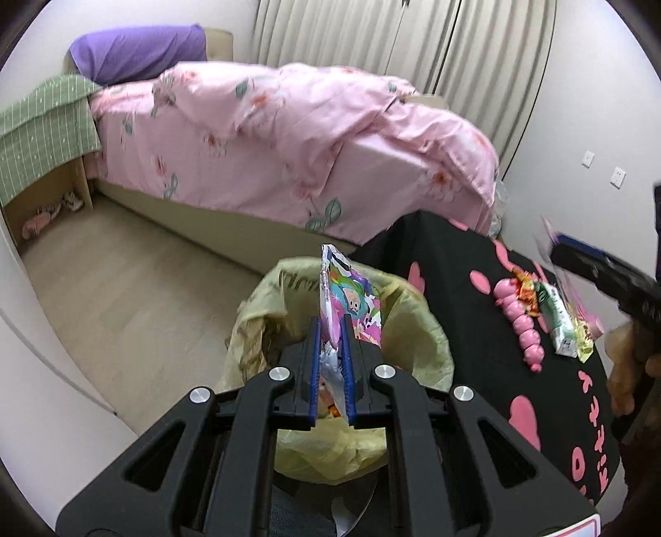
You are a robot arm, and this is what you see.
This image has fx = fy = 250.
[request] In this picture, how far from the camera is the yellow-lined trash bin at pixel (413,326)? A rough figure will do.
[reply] About 28 cm
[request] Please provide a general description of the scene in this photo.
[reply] The photo shows a bedroom in which a black gripper holds a colourful wrapper over a bin lined with a pale yellow bag. Beside the bin, a surface covered with a black and pink cloth holds a pink segmented object and several small packages. A bed with pink floral bedding stands in the background, in front of a pale ribbed cabinet or panelled surface.
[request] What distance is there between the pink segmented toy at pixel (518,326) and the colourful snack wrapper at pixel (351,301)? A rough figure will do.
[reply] About 27 cm
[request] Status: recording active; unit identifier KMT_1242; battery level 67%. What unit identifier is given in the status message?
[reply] The unit identifier is KMT_1242.
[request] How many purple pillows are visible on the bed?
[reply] One.
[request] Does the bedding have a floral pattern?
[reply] Yes, it does.
